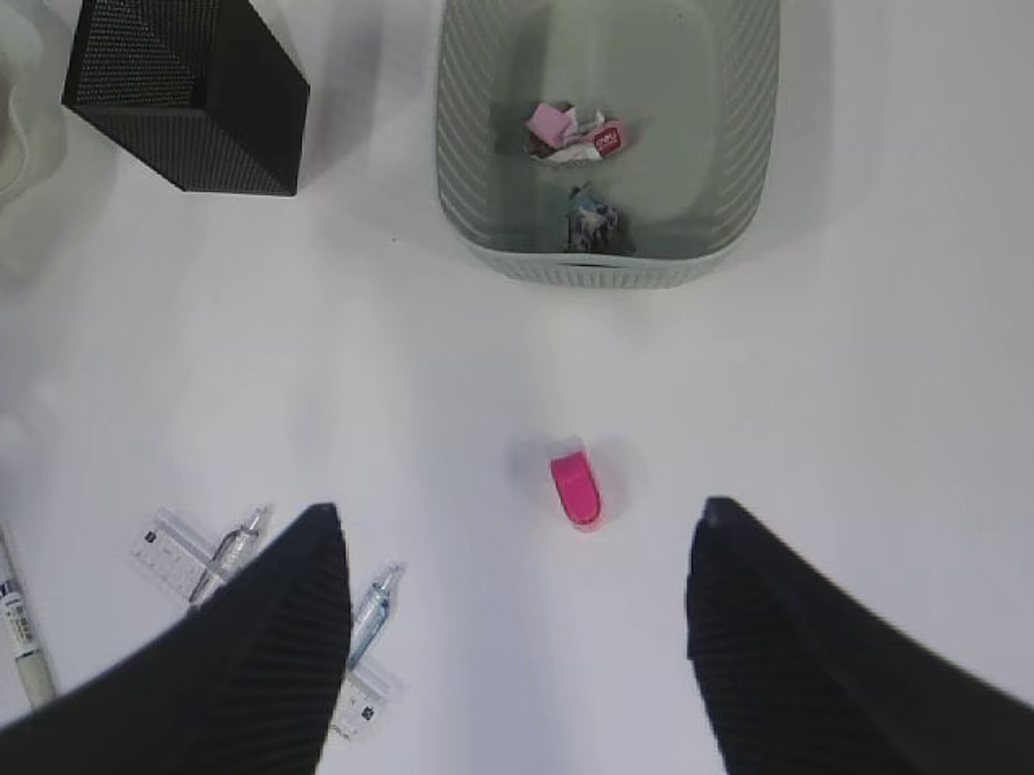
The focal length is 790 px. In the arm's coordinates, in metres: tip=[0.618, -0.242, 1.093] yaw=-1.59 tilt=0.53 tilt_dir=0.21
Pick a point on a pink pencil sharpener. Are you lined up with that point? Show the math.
Pink pencil sharpener: at (577, 490)
Spot straight below the gripper: (576, 457)
Gap right in the picture ≈ 0.001 m
Gap up in the picture ≈ -0.015 m
Picture right, in the arm's axes = (cos(yaw), sin(yaw)) = (cos(-1.59), sin(-1.59)) = (-0.019, -1.000)
Picture up, in the arm's axes = (-sin(yaw), cos(yaw)) = (1.000, -0.019)
Move = gap right · picture right + gap up · picture up = 0.001 · (-0.019, -1.000) + (-0.015) · (1.000, -0.019) = (-0.015, -0.001) m
Target = tip + move = (0.618, -0.242) + (-0.015, -0.001) = (0.603, -0.243) m
Distance to move = √((-0.015)² + (-0.001)²) = 0.015 m
Lined up (within 0.02 m)? 0.015 < 0.02, so yes
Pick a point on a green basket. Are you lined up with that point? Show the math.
Green basket: at (470, 194)
Spot straight below the gripper: (576, 457)
Gap right in the picture ≈ -0.055 m
Gap up in the picture ≈ 0.141 m
Picture right, in the arm's axes = (cos(yaw), sin(yaw)) = (cos(-1.59), sin(-1.59)) = (-0.019, -1.000)
Picture up, in the arm's axes = (-sin(yaw), cos(yaw)) = (1.000, -0.019)
Move = gap right · picture right + gap up · picture up = -0.055 · (-0.019, -1.000) + 0.141 · (1.000, -0.019) = (0.142, 0.052) m
Target = tip + move = (0.618, -0.242) + (0.142, 0.052) = (0.760, -0.190) m
Distance to move = √(0.142² + 0.052²) = 0.151 m
Lined up (within 0.02 m)? 0.151 ≥ 0.02, so no
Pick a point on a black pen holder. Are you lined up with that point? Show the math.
Black pen holder: at (186, 89)
Spot straight below the gripper: (576, 457)
Gap right in the picture ≈ -0.228 m
Gap up in the picture ≈ 0.217 m
Picture right, in the arm's axes = (cos(yaw), sin(yaw)) = (cos(-1.59), sin(-1.59)) = (-0.019, -1.000)
Picture up, in the arm's axes = (-sin(yaw), cos(yaw)) = (1.000, -0.019)
Move = gap right · picture right + gap up · picture up = -0.228 · (-0.019, -1.000) + 0.217 · (1.000, -0.019) = (0.221, 0.224) m
Target = tip + move = (0.618, -0.242) + (0.221, 0.224) = (0.839, -0.018) m
Distance to move = √(0.221² + 0.224²) = 0.315 m
Lined up (within 0.02 m)? 0.315 ≥ 0.02, so no
